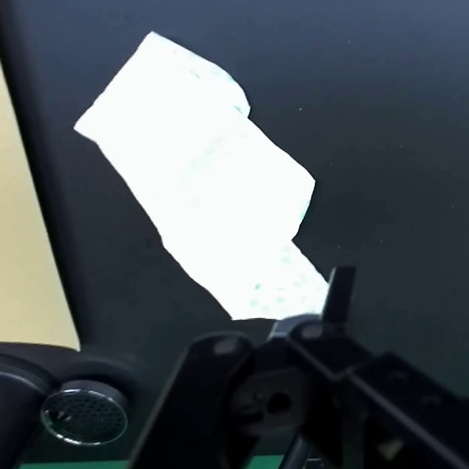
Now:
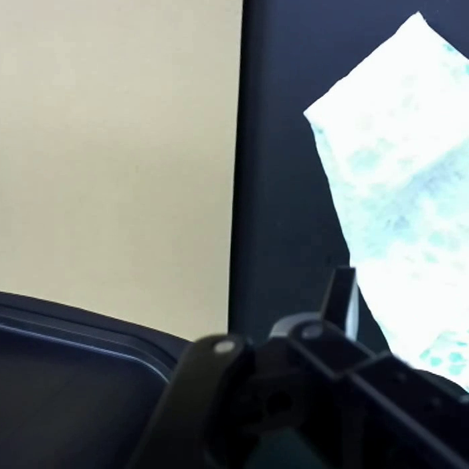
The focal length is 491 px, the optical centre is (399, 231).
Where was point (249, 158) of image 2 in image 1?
[46, 171]
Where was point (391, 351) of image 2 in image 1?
[224, 307]
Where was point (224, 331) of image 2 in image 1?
[70, 326]
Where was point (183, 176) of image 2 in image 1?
out of view
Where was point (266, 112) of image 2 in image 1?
[49, 130]
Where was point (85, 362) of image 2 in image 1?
out of view
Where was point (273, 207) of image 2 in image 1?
[82, 210]
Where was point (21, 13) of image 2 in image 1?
out of view
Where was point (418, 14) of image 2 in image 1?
[153, 32]
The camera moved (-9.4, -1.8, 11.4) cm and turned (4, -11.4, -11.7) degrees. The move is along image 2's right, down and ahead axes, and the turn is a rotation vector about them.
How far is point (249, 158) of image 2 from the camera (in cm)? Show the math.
Same point in image 1: (46, 171)
Lens distortion: small
With the camera's turn undone = (46, 171) rotated by (-4, 11.4, 11.7) degrees = (192, 157)
Parallax in x = 192 - 249 = -57 px
Pixels from centre = 192 - 399 = -207 px
Depth = (focal length * move right - pixels from centre * move ahead) / parallax = (491 * (-9.4) - (-207) * 11.4) / (-57) = (-4615.4 - (-2359.8)) / (-57) = -2255.6 / (-57) = 39.6 cm
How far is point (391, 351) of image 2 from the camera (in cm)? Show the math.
Same point in image 1: (224, 307)
Lens distortion: small
With the camera's turn undone = (224, 307) rotated by (-4, 11.4, 11.7) degrees = (312, 311)
Parallax in x = 312 - 391 = -79 px
Pixels from centre = 312 - 399 = -87 px
Depth = (focal length * move right - pixels from centre * move ahead) / parallax = (491 * (-9.4) - (-87) * 11.4) / (-79) = (-4615.4 - (-991.8)) / (-79) = -3623.6 / (-79) = 45.9 cm
